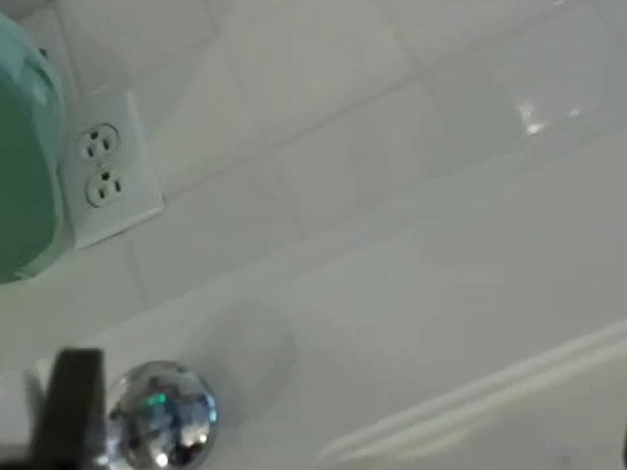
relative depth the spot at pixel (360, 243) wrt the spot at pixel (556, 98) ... -35 cm.
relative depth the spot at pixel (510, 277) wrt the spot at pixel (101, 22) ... -48 cm.
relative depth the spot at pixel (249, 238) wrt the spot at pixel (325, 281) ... 36 cm.
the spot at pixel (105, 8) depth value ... 73 cm.
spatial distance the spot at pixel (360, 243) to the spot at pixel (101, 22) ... 52 cm.
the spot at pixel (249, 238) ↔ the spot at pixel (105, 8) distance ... 24 cm.
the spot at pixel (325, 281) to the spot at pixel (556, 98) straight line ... 39 cm.
